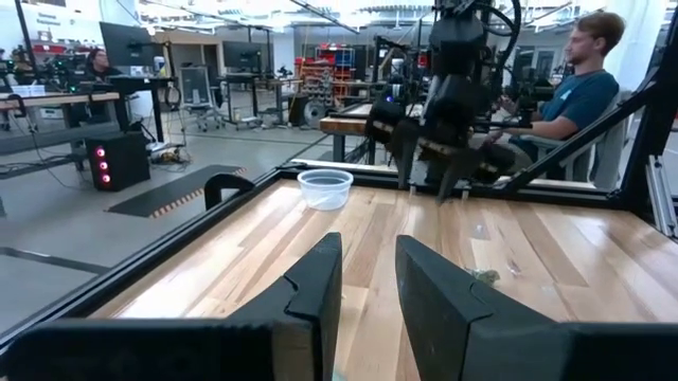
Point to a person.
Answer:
[577, 73]

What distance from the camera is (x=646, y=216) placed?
2.013 ft

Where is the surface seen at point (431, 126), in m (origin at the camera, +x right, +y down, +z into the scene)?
(0.111, -0.083, 0.424)

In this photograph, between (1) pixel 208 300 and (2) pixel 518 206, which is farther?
(2) pixel 518 206

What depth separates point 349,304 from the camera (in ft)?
1.257

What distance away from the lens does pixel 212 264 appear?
1.496 feet

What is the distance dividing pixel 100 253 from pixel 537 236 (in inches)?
93.44

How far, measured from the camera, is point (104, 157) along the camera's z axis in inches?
115.79

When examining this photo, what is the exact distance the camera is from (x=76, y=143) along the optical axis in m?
3.363

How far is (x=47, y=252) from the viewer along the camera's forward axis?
2.095m

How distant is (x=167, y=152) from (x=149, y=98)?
67.9cm

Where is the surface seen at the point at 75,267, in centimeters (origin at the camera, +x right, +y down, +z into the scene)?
(-153.1, 42.5, 195.4)

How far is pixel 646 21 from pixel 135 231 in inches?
159.97

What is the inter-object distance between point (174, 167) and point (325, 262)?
13.614 ft

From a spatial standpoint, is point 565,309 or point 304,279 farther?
point 565,309

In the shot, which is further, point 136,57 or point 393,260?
point 136,57

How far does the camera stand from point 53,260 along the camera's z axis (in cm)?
200.8

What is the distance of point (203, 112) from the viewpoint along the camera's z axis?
476.1 centimetres
